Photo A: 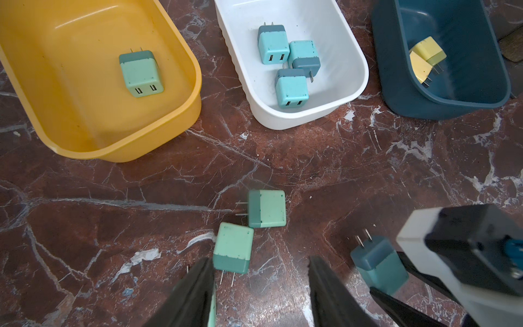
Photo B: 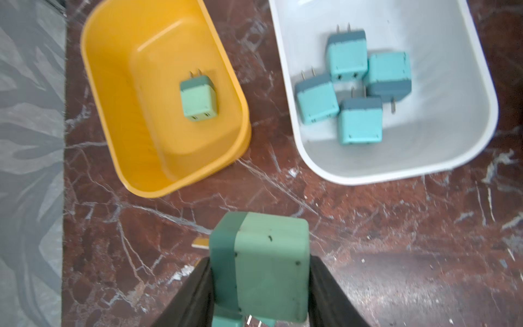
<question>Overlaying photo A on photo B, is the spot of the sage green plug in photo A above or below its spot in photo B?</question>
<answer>below</answer>
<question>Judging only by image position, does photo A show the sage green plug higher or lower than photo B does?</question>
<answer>lower</answer>
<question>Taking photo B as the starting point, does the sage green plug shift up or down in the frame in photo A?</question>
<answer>down</answer>
